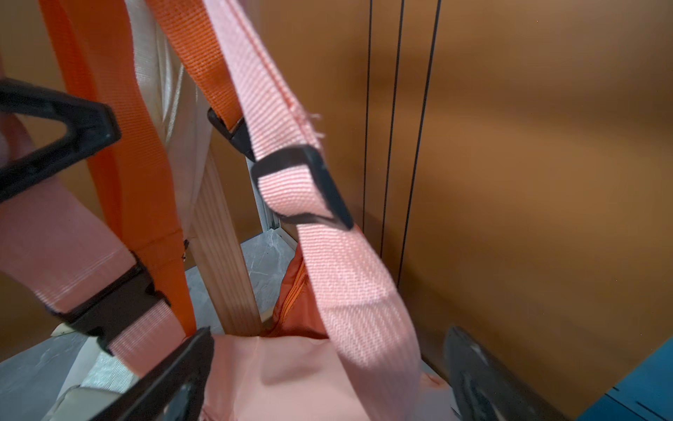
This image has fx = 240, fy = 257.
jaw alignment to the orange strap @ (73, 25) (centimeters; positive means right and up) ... [-11.5, 10.8]
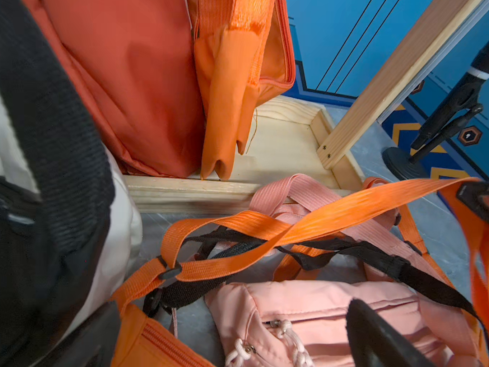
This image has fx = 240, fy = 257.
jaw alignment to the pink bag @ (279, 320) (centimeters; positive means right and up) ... [4.0, -12.0]
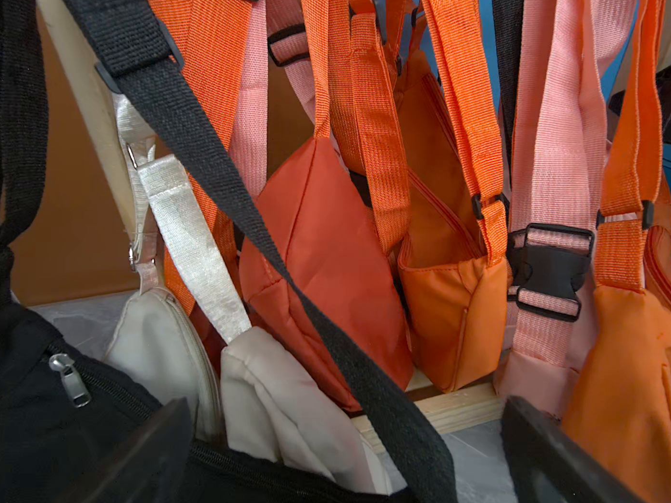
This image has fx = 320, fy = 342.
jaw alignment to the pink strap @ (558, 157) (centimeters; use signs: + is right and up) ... [14.0, 3.3]
